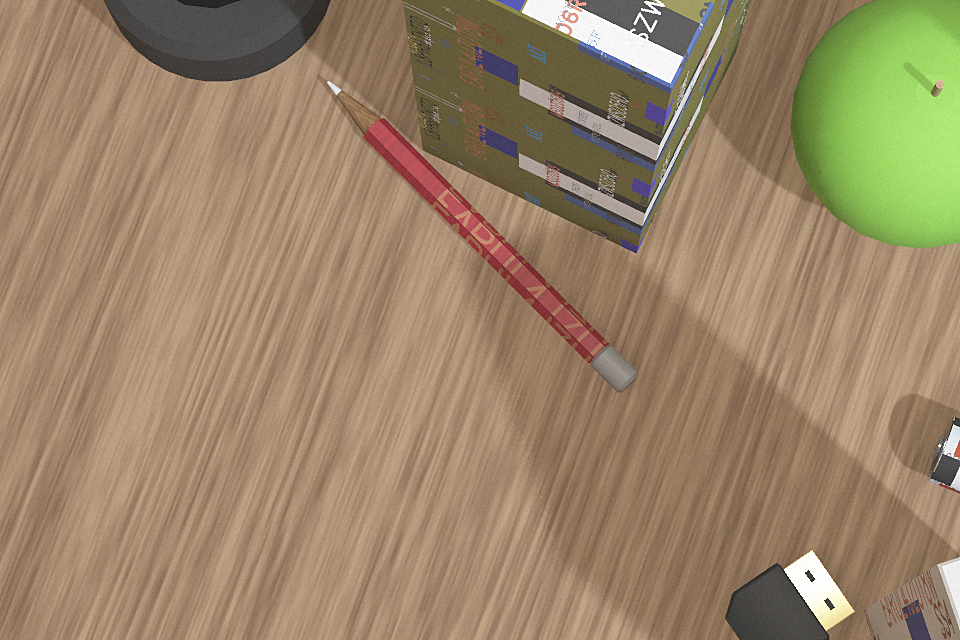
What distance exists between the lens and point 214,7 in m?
0.948

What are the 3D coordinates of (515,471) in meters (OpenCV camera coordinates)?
(0.011, 0.046, 0.962)

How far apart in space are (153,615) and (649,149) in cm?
23.4

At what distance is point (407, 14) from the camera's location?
2.665 feet

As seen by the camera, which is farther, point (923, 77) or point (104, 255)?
point (104, 255)

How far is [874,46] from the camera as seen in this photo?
91.5cm

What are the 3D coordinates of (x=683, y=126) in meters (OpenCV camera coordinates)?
(0.057, -0.054, 0.887)

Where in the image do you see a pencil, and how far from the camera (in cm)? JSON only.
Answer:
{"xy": [489, 244], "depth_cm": 96.4}

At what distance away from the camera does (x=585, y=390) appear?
96.5 centimetres

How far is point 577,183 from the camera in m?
0.913

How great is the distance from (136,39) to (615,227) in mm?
155

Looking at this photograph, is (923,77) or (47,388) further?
(47,388)

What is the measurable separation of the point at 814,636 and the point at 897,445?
65mm

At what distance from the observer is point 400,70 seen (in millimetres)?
982

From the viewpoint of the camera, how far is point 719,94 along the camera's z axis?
0.980 metres

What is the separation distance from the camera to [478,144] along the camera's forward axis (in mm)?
927

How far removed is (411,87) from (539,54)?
7.84 inches
